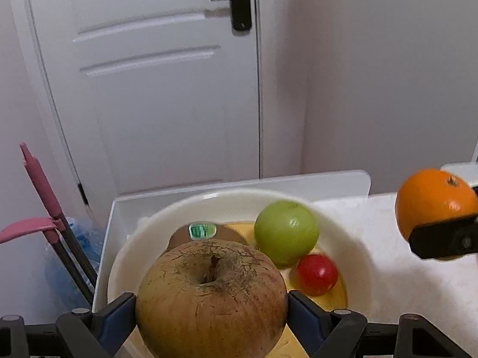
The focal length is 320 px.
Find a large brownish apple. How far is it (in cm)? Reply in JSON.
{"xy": [212, 304], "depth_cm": 11.8}
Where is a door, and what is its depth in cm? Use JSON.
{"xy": [147, 57], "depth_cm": 96.5}
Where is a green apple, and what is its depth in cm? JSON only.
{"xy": [287, 231], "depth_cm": 23.6}
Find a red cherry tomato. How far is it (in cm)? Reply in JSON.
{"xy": [317, 274], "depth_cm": 22.5}
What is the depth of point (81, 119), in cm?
107.0
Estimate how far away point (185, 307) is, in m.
0.118
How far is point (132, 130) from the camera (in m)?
1.135
